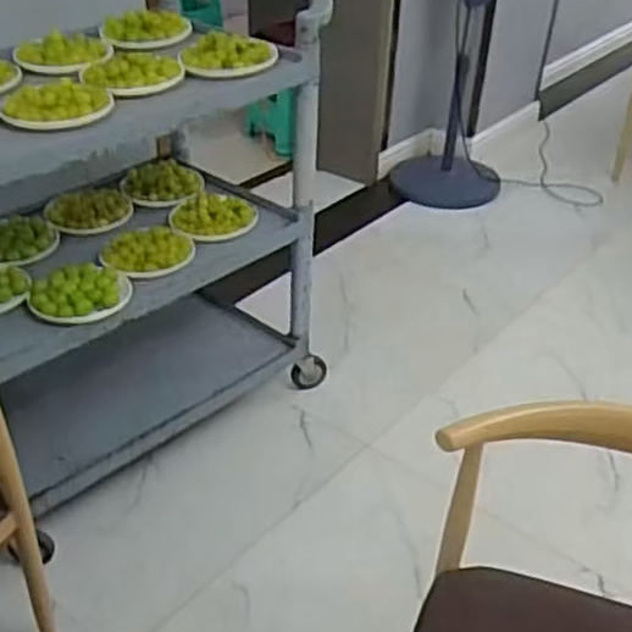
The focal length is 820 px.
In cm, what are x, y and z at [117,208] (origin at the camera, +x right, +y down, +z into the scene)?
(-46.8, -25.3, 194.0)

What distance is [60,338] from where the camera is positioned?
154.7 cm

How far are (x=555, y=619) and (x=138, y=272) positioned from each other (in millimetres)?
1011

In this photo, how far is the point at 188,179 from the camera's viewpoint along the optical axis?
2027mm

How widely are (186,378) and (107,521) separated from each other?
382mm

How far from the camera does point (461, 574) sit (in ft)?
3.943

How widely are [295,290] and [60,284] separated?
1.980ft

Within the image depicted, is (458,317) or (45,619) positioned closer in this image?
(45,619)

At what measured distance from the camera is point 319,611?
5.301 ft

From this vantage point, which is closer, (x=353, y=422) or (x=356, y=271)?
(x=353, y=422)

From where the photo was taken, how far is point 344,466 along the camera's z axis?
1.975 meters

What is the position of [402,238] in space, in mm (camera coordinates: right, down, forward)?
(286, -257, 2835)

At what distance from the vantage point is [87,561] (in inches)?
67.02

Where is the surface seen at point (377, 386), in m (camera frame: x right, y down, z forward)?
(0.165, 0.192, 2.244)

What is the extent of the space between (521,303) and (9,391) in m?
1.569

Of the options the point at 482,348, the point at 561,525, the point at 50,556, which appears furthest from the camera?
the point at 482,348

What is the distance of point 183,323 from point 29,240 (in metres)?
0.464

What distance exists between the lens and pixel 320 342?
7.994 ft

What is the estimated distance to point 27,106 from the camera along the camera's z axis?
1.450 m

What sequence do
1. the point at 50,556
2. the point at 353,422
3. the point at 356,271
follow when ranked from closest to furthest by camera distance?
the point at 50,556 → the point at 353,422 → the point at 356,271

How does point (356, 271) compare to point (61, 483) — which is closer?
point (61, 483)

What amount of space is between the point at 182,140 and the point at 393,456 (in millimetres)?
1027

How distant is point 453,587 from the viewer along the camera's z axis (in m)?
1.183
